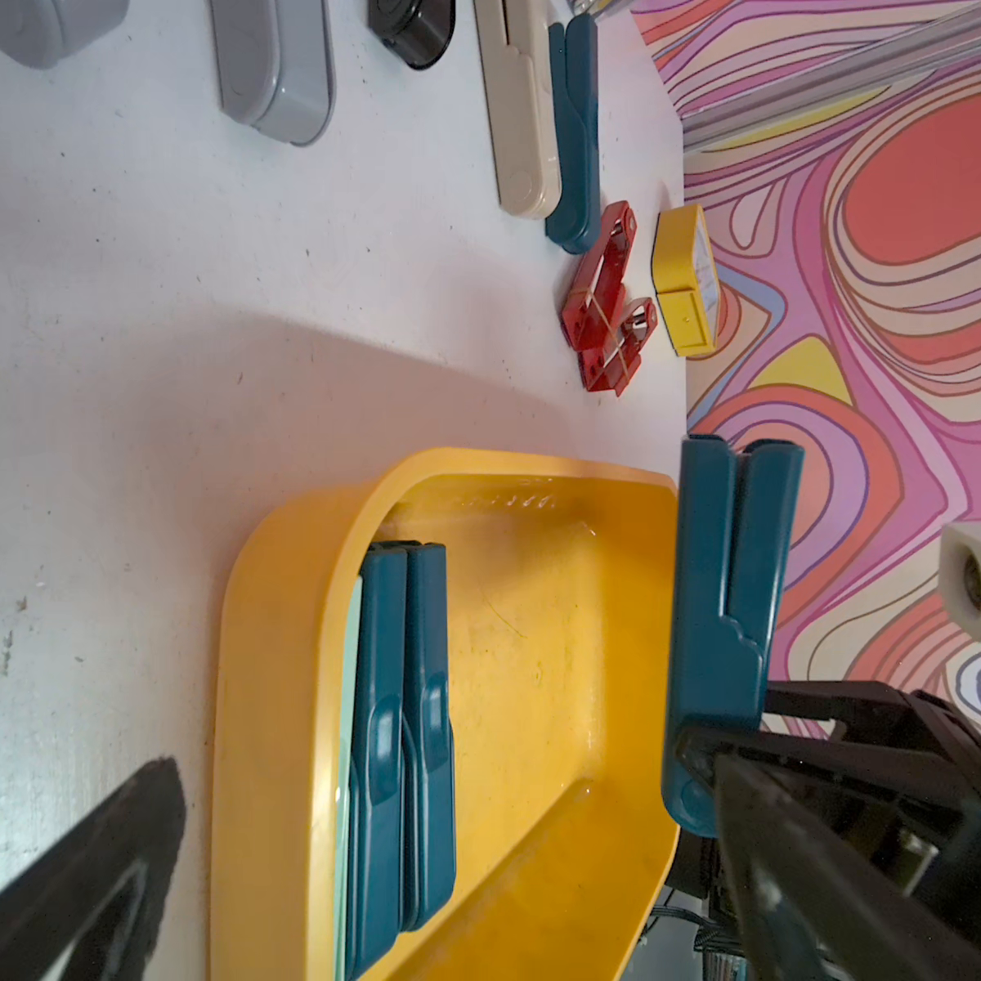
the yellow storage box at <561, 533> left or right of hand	right
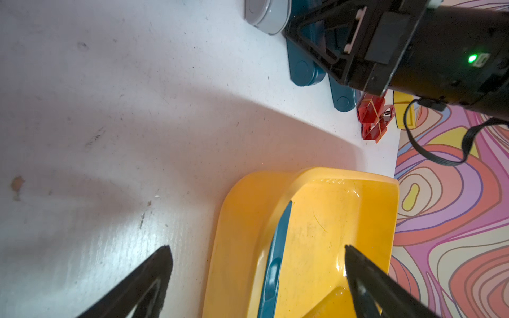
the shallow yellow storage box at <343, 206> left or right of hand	right
